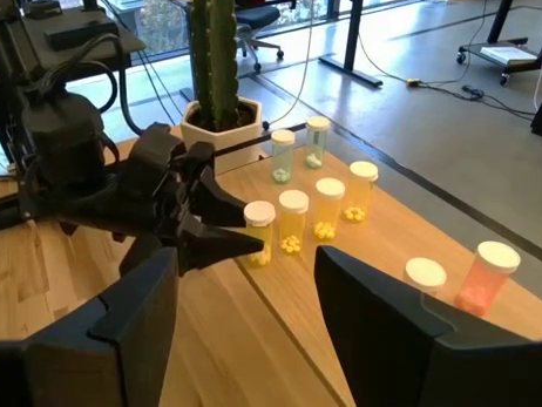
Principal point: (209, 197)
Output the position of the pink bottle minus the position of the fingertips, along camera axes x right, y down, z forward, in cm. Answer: (19.1, 3.0, 16.1)
